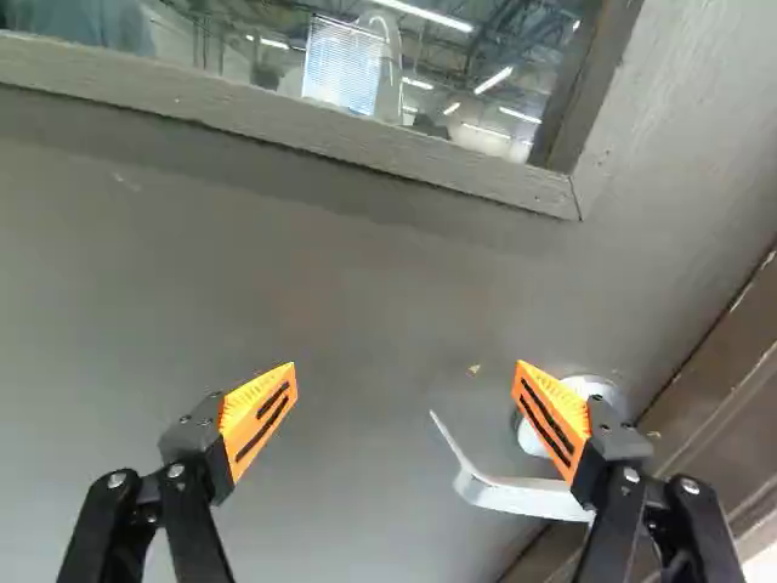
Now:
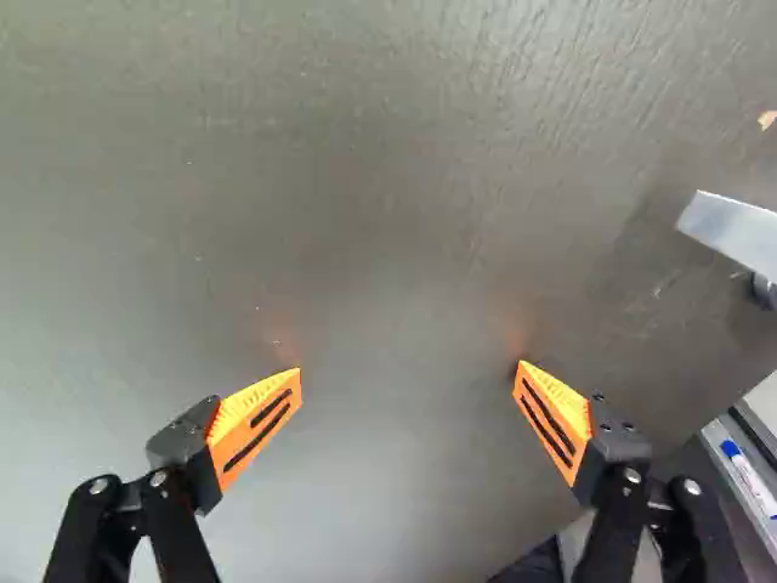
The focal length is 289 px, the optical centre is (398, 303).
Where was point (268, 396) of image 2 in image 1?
[269, 389]
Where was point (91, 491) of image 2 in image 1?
on the gripper
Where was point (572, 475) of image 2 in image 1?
on the gripper
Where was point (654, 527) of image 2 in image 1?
on the gripper
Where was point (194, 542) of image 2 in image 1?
on the gripper
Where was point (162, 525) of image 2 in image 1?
on the gripper
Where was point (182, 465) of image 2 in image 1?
on the gripper
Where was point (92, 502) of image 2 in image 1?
on the gripper
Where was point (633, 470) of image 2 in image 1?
on the gripper
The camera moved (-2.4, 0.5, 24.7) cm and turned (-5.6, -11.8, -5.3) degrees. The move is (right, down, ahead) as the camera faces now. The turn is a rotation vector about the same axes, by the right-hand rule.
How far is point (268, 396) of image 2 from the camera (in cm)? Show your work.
Same point in image 1: (269, 389)
Lens distortion: small
Corrected for the turn = (269, 389) rotated by (5.6, 11.8, 5.3) degrees = (332, 346)
Disparity in x = 332 - 268 = 64 px
Pixels from centre = 332 - 398 = -66 px
Depth = (focal length × move right - pixels from centre × move ahead) / disparity = (289 × (-2.4) - (-66) × 24.7) / 64 = (-693.6 - (-1630.2)) / 64 = 936.6 / 64 = 14.6 cm
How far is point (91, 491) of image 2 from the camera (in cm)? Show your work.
Same point in image 1: it moves with the camera, so can't triangulate
Depth ≈ 9.2 cm
